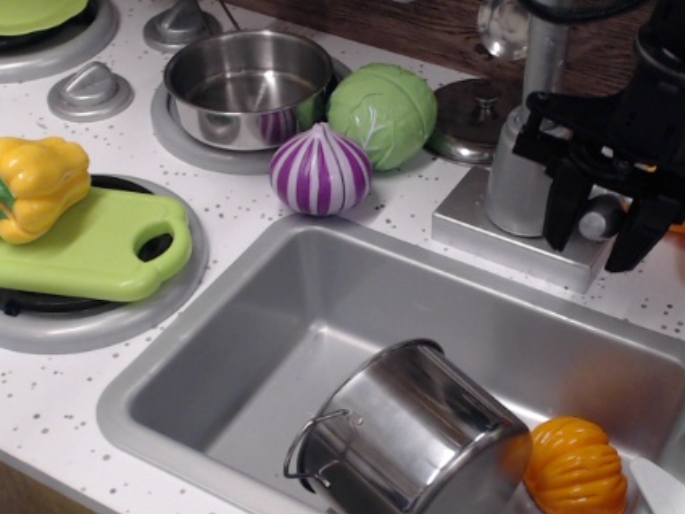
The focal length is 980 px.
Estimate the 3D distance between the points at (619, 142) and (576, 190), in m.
0.031
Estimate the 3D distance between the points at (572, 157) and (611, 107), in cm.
2.8
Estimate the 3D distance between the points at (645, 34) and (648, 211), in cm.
7.9
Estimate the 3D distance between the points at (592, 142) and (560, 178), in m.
0.020
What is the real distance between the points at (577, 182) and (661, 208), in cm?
3.7
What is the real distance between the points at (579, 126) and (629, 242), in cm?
6.2
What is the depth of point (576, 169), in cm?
42.1
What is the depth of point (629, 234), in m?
0.455
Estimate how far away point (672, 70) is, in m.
0.370
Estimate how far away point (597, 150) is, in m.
0.434
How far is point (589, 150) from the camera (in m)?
0.422
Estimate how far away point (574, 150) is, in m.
0.425
